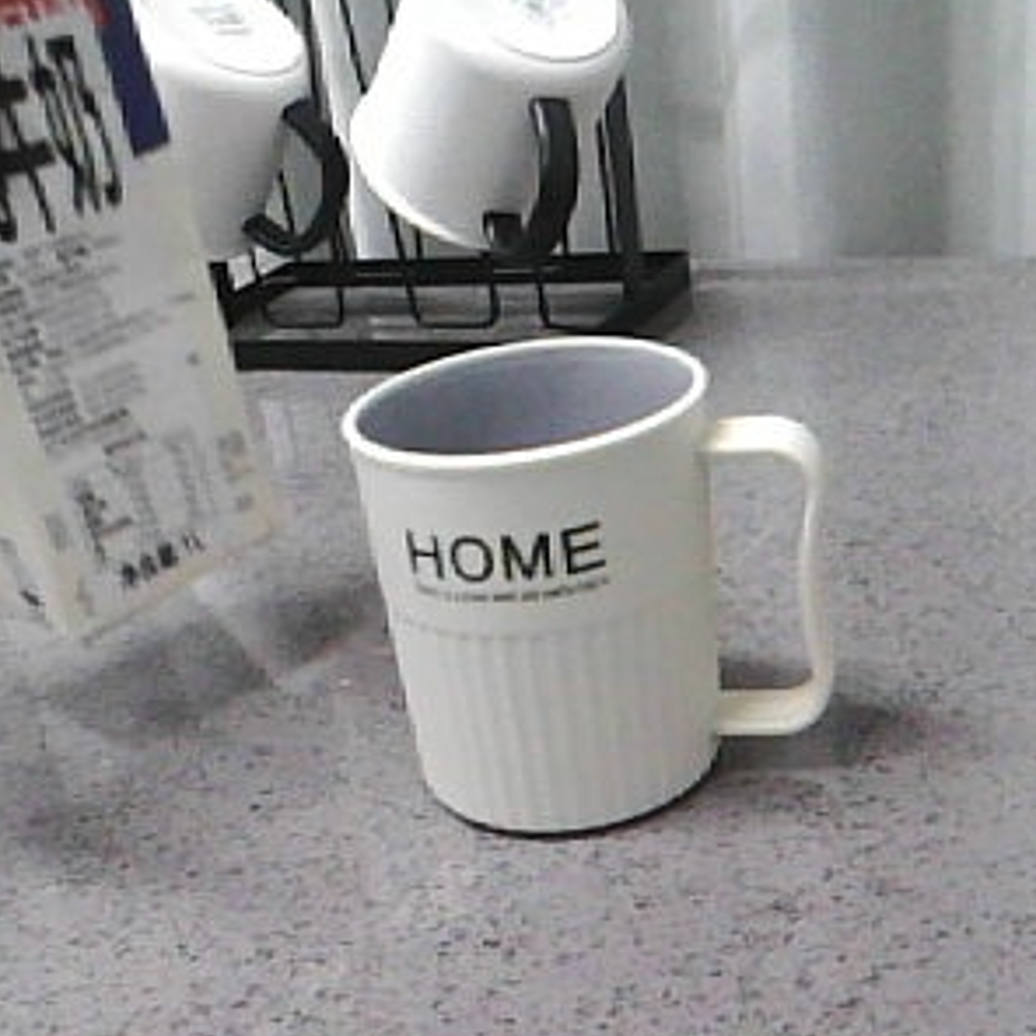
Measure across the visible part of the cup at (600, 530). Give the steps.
Physical size ≈ 11.0 cm
Opposite edges: (555, 340), (666, 806)
Size in the image = √((666 - 555)² + (806 - 340)²) = 479 px
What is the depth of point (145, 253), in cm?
42.3
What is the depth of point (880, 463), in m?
0.558
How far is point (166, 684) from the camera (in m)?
0.505
